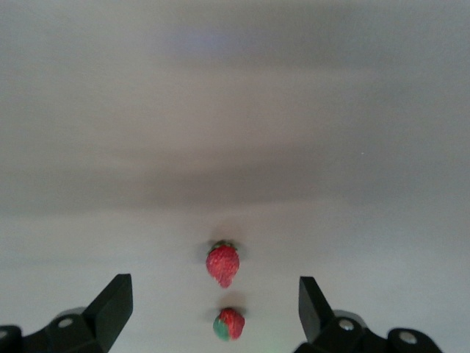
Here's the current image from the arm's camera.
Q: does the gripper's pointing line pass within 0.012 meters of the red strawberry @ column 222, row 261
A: Nope.
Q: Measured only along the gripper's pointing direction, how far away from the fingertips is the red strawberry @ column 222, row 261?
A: About 0.085 meters.
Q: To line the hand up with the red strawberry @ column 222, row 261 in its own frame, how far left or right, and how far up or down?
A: Left: 0.001 meters / down: 0.024 meters.
